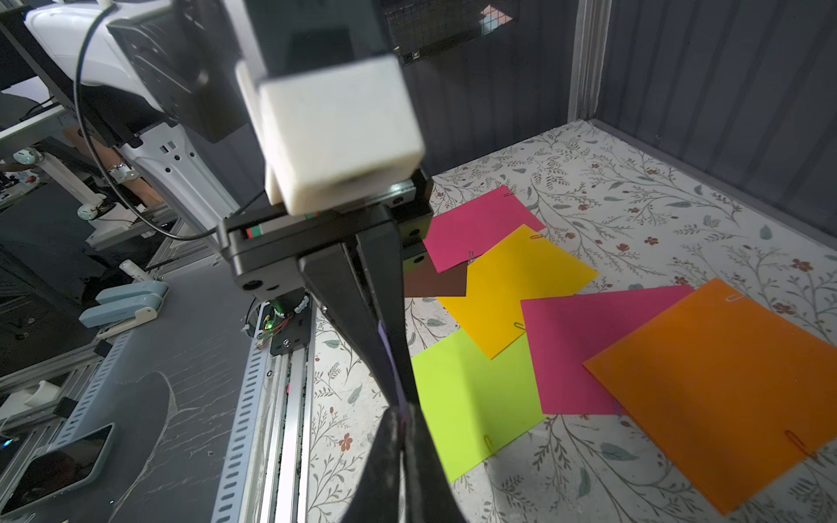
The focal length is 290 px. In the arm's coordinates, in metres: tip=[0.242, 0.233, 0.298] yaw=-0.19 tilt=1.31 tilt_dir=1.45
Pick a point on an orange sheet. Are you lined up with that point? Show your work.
Orange sheet: at (722, 378)
Going straight down, the gripper lands: below the image
Error right in the image: about 0.274 m
Error up in the image: about 0.116 m
Image right, in the arm's axes = (cos(yaw), sin(yaw)) = (cos(-0.19), sin(-0.19)) = (0.982, -0.189)
Image up, in the arm's axes = (-sin(yaw), cos(yaw)) = (0.189, 0.982)
Move = error right * image right + error up * image up = 0.274 * (0.982, -0.189) + 0.116 * (0.189, 0.982) = (0.291, 0.062) m
Target = tip + move = (0.242, 0.233) + (0.291, 0.062) = (0.533, 0.295) m
Length of the move = sqrt(0.291^2 + 0.062^2) = 0.298 m
Lined up (within 0.02 m)? 0.298 >= 0.02, so no
